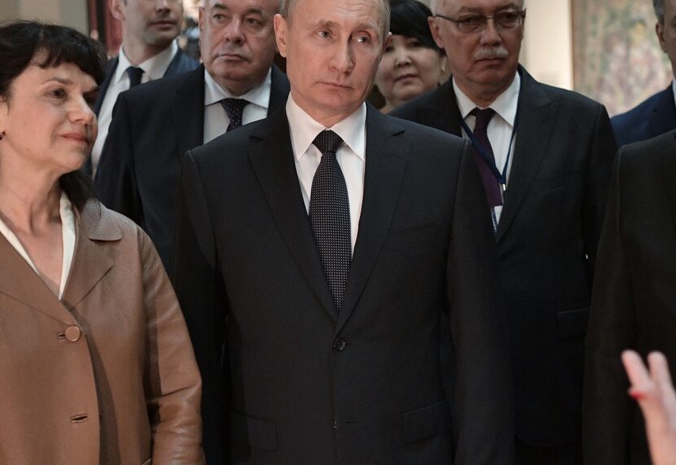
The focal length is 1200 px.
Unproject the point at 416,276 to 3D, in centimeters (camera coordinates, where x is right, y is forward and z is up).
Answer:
(17, 256, -9)

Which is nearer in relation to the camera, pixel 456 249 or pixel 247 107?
pixel 456 249

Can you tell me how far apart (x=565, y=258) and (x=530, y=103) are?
1.53 feet

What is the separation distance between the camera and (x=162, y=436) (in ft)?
8.18

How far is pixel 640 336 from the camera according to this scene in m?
2.60

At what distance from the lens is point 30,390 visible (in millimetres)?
2328

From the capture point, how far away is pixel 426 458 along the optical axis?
2.56m

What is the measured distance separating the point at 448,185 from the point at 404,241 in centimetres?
18

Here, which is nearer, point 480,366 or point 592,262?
point 480,366

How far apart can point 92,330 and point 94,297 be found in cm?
7

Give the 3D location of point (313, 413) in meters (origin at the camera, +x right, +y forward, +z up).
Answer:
(-0.05, 2.53, -0.38)

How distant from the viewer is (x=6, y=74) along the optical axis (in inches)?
97.9

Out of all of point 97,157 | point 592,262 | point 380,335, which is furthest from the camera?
point 97,157

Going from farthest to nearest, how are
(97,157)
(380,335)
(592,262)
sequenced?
1. (97,157)
2. (592,262)
3. (380,335)

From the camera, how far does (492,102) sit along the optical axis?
349 centimetres

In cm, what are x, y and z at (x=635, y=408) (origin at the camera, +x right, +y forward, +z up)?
(65, 258, -39)

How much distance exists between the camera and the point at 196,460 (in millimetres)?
2481

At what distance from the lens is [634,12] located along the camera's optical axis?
8.75 m

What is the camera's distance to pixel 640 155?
8.60 ft

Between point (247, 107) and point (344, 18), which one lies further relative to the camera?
point (247, 107)

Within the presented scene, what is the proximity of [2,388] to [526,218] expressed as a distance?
59.9 inches

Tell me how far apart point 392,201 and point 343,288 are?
217 millimetres

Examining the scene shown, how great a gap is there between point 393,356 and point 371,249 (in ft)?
0.76
